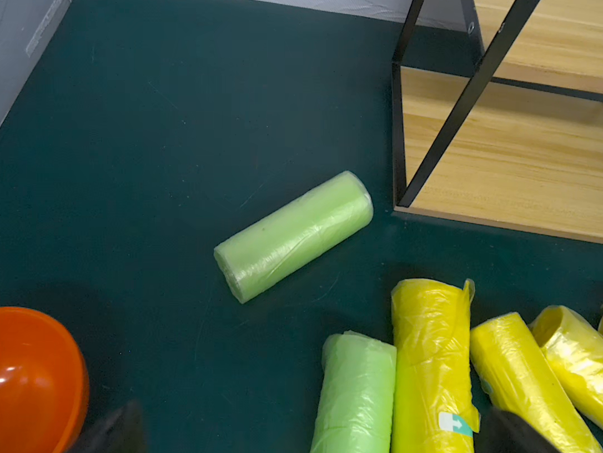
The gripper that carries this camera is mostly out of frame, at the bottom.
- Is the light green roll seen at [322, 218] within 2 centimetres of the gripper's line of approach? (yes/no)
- no
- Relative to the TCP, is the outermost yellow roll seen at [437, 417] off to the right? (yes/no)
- yes
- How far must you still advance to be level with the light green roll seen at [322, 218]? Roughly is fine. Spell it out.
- twenty-two centimetres
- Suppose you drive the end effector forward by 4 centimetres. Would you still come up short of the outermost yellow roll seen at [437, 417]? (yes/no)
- yes
